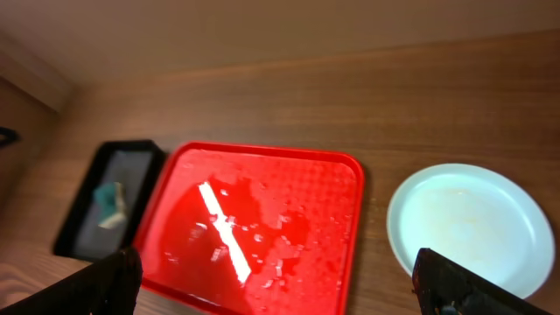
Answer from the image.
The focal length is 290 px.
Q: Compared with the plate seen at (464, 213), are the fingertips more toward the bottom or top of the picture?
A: Bottom
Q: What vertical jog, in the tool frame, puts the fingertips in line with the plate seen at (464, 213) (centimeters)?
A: 16.5 centimeters down
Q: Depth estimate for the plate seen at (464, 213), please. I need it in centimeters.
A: 39.3 centimeters
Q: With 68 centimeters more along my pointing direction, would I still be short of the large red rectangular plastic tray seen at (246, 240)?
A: No
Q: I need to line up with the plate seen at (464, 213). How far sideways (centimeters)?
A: 25.9 centimeters to the right
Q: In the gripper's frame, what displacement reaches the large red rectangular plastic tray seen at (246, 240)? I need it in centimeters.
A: 5.5 centimeters to the left / 26.0 centimeters down / 30.9 centimeters forward
